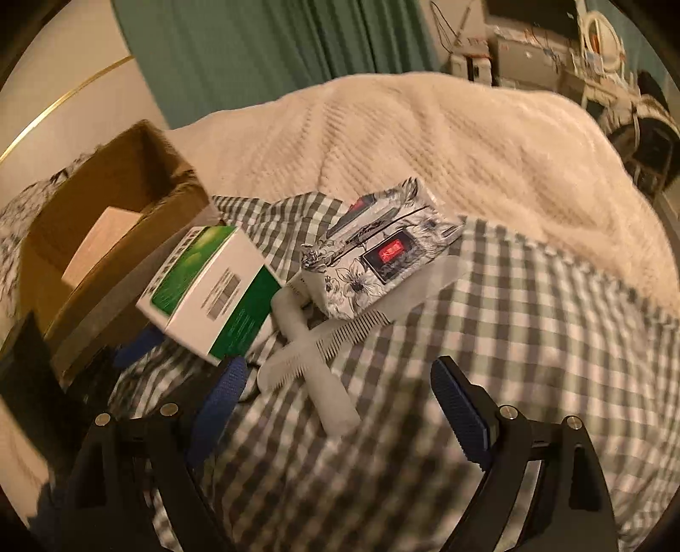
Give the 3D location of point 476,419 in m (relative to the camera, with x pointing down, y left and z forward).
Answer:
(0.043, -0.043, 0.067)

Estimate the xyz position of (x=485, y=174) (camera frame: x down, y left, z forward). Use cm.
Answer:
(-12.5, -16.6, 24.5)

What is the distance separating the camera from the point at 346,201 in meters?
0.28

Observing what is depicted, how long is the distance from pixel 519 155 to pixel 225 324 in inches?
14.11

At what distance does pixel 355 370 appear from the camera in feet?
0.52

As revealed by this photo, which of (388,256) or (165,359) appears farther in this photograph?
(165,359)

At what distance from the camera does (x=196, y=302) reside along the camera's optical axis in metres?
0.15

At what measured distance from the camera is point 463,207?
0.796ft

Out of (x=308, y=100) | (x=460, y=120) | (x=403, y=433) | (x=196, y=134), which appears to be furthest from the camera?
(x=196, y=134)

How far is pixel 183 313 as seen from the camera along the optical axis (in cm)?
14.8

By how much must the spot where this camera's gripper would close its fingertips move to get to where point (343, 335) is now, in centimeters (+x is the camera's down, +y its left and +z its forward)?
(-0.3, -0.1, 4.4)

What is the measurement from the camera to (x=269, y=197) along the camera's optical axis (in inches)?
13.08

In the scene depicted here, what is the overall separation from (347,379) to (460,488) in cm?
9.6

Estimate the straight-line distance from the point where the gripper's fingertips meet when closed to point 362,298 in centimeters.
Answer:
4.2

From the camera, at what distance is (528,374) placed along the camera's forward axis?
10.1cm

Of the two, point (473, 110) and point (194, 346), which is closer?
point (194, 346)

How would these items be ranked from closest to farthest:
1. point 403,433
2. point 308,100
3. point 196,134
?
1. point 403,433
2. point 308,100
3. point 196,134

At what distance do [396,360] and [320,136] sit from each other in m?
0.33

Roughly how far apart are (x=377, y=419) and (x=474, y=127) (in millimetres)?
345

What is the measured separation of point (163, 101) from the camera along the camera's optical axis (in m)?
0.73

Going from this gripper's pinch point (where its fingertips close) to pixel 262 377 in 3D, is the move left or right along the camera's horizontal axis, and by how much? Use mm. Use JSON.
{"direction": "left", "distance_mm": 60}

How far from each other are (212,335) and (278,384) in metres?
0.06

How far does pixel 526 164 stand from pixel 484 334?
246 mm

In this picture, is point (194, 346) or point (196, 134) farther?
point (196, 134)

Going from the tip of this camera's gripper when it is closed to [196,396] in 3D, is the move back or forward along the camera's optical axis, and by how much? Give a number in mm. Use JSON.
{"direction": "back", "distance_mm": 56}

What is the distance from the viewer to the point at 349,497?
0.11 m

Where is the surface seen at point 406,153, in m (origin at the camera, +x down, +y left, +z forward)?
(-0.159, -0.081, 0.282)
